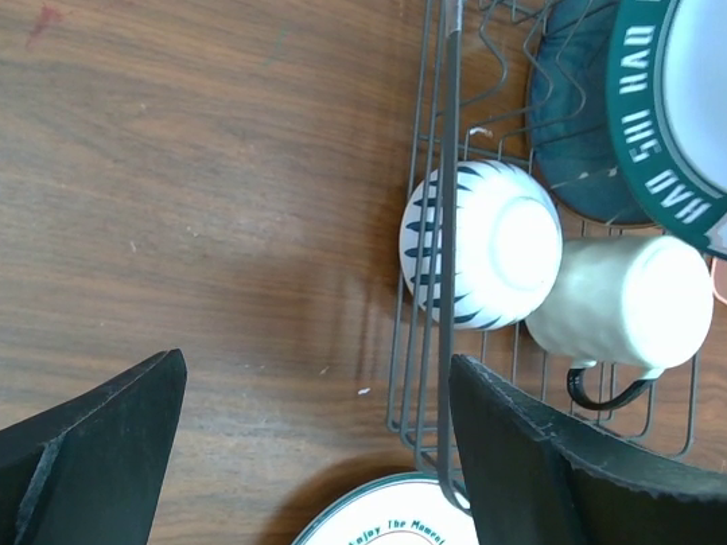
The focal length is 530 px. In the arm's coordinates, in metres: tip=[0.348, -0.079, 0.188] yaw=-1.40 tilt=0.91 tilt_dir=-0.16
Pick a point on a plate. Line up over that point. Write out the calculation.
Plate: pixel (393, 537)
Spot straight below the gripper: (209, 316)
Error right in the image ≈ 0.124 m
Error up in the image ≈ -0.156 m
Image right, in the arm's axes = (cos(yaw), sin(yaw)) = (cos(-1.40), sin(-1.40)) = (0.170, -0.985)
Image up, in the arm's axes = (-sin(yaw), cos(yaw)) = (0.985, 0.170)
Move = error right × image right + error up × image up = 0.124 × (0.170, -0.985) + (-0.156) × (0.985, 0.170) = (-0.133, -0.149) m
Target = tip + move = (0.348, -0.079) + (-0.133, -0.149) = (0.215, -0.228) m
Length of the move = √((-0.133)² + (-0.149)²) = 0.200 m
Lined up already (within 0.02 m)? 0.200 ≥ 0.02, so no
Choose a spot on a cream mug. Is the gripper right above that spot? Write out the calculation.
Cream mug: pixel (629, 299)
Spot straight below the gripper: (209, 316)
Error right in the image ≈ 0.224 m
Error up in the image ≈ 0.011 m
Image right, in the arm's axes = (cos(yaw), sin(yaw)) = (cos(-1.40), sin(-1.40)) = (0.170, -0.985)
Image up, in the arm's axes = (-sin(yaw), cos(yaw)) = (0.985, 0.170)
Move = error right × image right + error up × image up = 0.224 × (0.170, -0.985) + 0.011 × (0.985, 0.170) = (0.049, -0.219) m
Target = tip + move = (0.348, -0.079) + (0.049, -0.219) = (0.397, -0.298) m
Length of the move = √(0.049² + (-0.219)²) = 0.224 m
Lined up (within 0.02 m)? 0.224 ≥ 0.02, so no
